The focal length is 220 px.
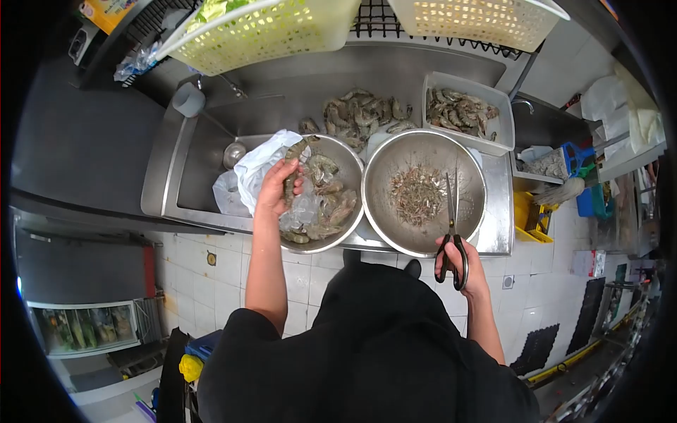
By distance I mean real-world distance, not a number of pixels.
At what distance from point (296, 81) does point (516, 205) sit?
4.650 ft

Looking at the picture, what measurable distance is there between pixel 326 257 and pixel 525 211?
1.441m

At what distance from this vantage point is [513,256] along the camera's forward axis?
1219 mm

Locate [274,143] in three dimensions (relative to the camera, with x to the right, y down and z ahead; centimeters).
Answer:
(-18.4, -16.8, 56.0)

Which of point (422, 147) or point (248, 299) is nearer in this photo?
point (248, 299)

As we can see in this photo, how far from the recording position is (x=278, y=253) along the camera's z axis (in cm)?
44.6

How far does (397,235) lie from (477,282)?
26.7 cm

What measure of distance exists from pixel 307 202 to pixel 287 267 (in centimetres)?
110.6

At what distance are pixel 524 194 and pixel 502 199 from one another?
79.5 centimetres

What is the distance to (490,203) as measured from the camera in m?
0.617

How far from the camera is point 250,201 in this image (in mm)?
572

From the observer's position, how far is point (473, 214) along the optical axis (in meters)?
0.510

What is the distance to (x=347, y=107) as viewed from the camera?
2.360ft

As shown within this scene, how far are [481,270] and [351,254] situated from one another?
1191 mm

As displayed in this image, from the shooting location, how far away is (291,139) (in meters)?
0.568

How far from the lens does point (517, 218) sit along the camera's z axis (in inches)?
41.26

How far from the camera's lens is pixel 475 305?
34.3 cm

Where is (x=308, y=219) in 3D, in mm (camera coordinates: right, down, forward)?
(-97, 44, 619)

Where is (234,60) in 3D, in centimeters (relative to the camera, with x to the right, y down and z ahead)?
(-16.7, -22.4, 25.1)
